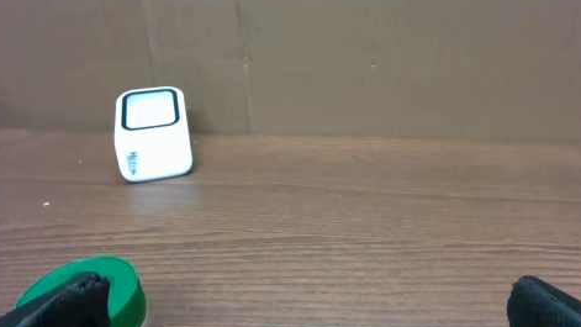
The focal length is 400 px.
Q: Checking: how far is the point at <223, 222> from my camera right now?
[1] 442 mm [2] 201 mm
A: 1
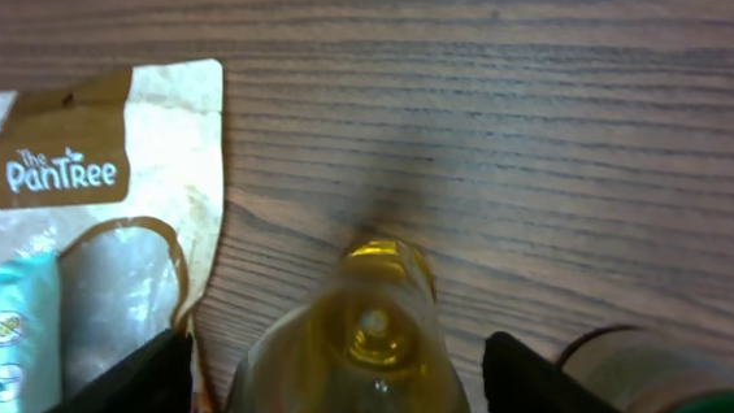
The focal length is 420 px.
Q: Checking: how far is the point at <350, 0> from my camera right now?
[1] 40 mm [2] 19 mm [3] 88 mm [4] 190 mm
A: 4
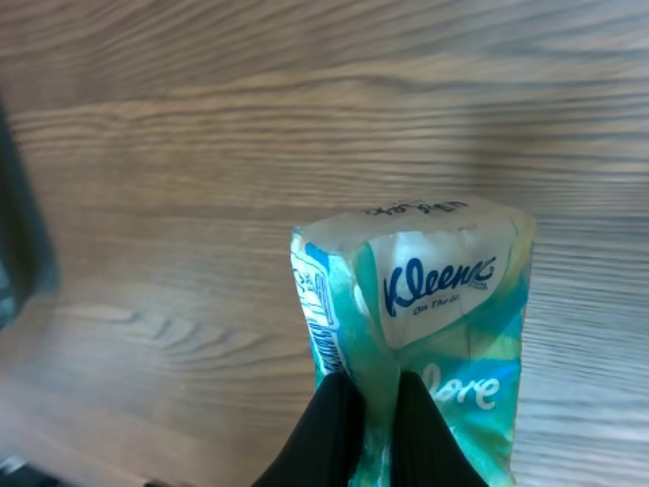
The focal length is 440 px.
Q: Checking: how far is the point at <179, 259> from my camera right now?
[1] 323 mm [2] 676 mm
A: 1
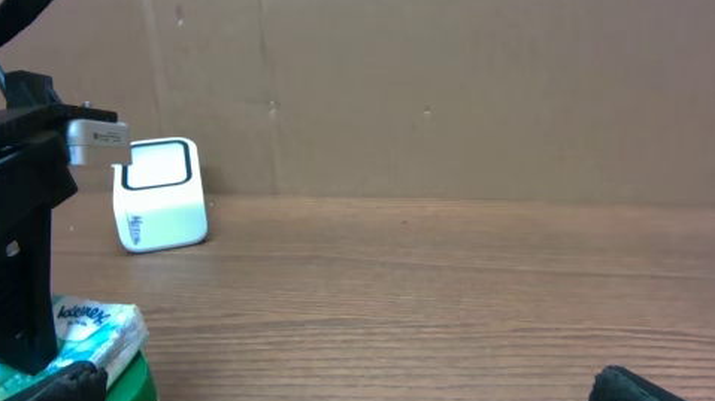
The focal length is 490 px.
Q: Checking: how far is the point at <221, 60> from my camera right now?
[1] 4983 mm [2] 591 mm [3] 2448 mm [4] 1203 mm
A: 2
